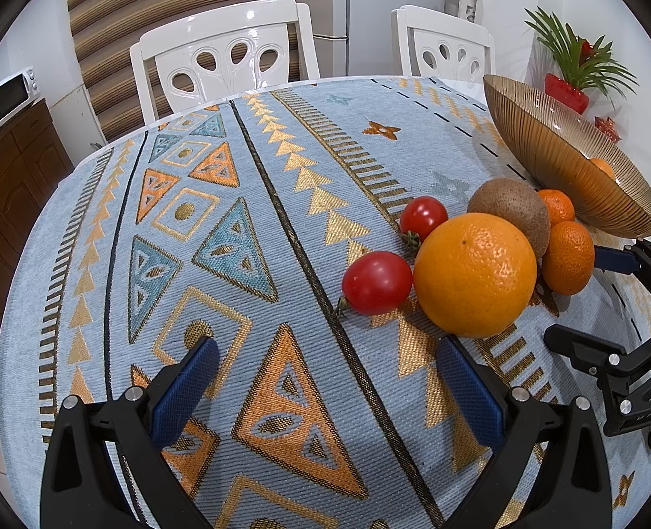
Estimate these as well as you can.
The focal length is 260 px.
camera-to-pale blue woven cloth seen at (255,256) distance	0.15 m
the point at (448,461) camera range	0.08 m
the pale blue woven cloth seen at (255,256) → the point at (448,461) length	0.14 m
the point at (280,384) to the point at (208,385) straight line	0.03 m
